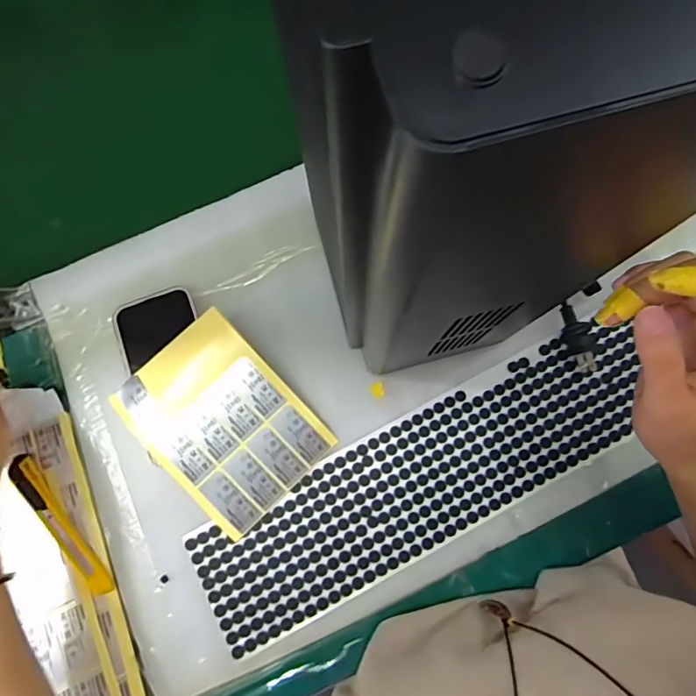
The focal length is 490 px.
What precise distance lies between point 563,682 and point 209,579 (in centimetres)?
27.2

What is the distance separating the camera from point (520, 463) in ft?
1.382

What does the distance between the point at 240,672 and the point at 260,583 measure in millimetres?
68

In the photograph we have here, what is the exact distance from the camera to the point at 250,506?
16.35 inches

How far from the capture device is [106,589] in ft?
1.352

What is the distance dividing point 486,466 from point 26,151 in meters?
0.608

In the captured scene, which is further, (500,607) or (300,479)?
(300,479)

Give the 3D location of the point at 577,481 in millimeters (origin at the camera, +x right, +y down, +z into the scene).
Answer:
(194, 113, 418)

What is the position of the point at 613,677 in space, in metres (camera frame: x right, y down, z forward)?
(0.131, 0.163, 0.245)

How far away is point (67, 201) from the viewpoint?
0.582 meters

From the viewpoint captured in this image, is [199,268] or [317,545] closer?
[317,545]

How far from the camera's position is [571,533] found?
41.8cm

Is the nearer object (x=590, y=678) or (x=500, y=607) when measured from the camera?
(x=590, y=678)

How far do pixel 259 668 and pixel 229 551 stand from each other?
9.3 cm

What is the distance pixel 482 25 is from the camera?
0.324 m

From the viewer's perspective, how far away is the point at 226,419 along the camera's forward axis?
1.359 ft

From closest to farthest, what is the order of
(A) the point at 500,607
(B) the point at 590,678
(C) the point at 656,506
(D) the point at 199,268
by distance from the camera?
(B) the point at 590,678 → (A) the point at 500,607 → (C) the point at 656,506 → (D) the point at 199,268

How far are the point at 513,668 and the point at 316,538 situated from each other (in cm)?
18.4

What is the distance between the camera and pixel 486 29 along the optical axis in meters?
0.323

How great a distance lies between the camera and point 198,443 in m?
0.412

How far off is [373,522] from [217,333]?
0.679ft

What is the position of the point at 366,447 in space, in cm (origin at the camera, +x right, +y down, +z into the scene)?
(1.6, 8.6, 42.6)

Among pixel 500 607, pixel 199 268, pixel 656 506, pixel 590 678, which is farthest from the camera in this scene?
pixel 199 268
